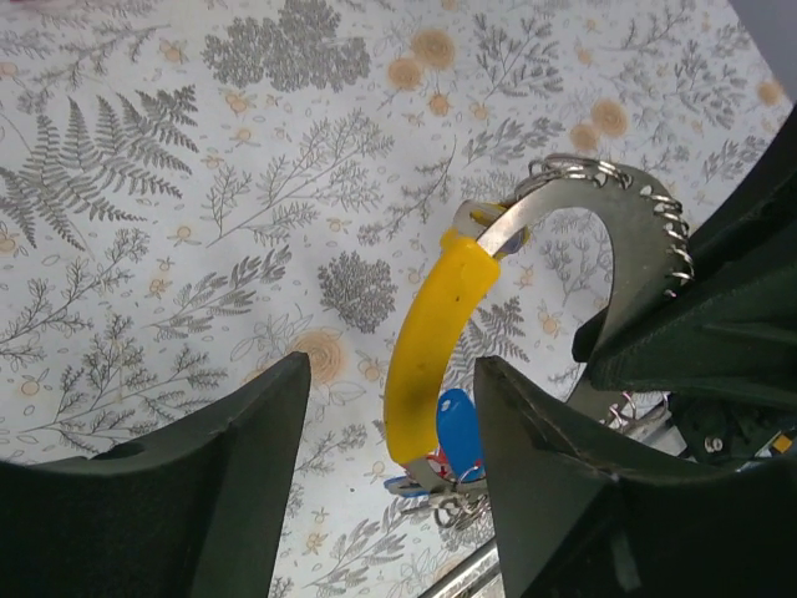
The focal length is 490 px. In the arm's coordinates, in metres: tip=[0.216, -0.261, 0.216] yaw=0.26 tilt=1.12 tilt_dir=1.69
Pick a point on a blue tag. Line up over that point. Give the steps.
Blue tag: pixel (457, 424)
Spot straight below the gripper: (389, 365)
Error right in the image ≈ 0.029 m
Error up in the image ≈ -0.018 m
Image right, in the arm's axes = (cos(yaw), sin(yaw)) = (cos(0.26), sin(0.26)) = (0.966, 0.257)
Image up, in the arm's axes = (-sin(yaw), cos(yaw)) = (-0.257, 0.966)
Move = error right * image right + error up * image up = 0.029 * (0.966, 0.257) + (-0.018) * (-0.257, 0.966) = (0.033, -0.010) m
Goal = tip + move = (0.216, -0.261) + (0.033, -0.010) = (0.249, -0.271) m
Distance to move = sqrt(0.033^2 + (-0.010)^2) = 0.034 m
Lined up before moving (within 0.02 m)? 0.034 >= 0.02, so no
